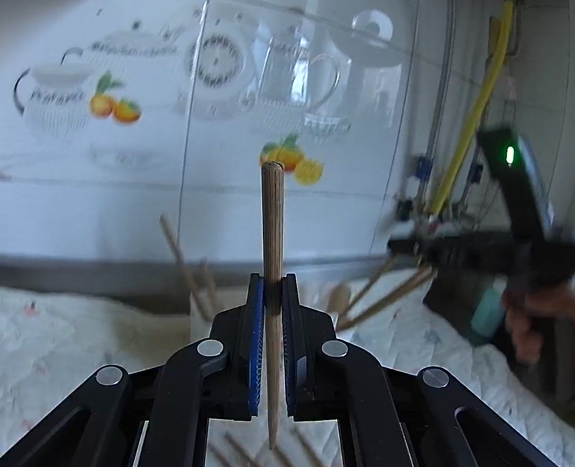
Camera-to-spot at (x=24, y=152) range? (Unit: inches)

Roughly 11.7 inches

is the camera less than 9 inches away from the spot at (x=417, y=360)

No

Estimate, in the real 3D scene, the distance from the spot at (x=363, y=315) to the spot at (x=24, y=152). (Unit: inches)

Roughly 18.2 inches

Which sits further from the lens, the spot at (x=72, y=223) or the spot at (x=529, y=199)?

The spot at (x=72, y=223)

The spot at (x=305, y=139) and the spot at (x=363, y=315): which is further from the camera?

The spot at (x=305, y=139)

